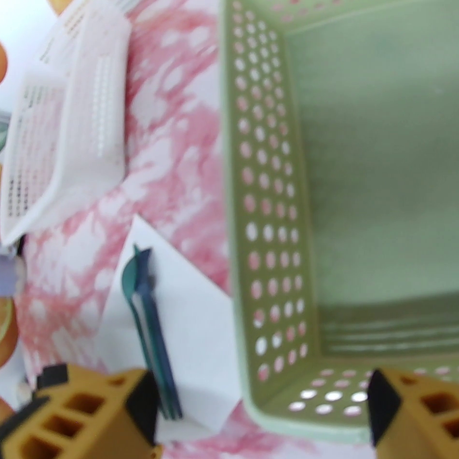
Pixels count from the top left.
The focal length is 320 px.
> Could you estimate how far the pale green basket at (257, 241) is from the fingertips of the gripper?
9.0 centimetres
